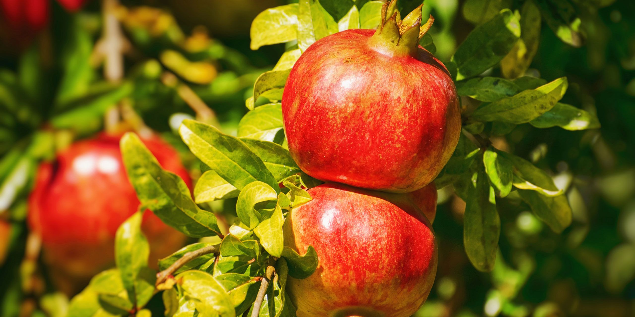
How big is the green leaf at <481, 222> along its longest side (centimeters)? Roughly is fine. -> 6
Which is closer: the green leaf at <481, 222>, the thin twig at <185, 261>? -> thin twig
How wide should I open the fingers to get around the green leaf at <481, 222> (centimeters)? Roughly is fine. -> 2
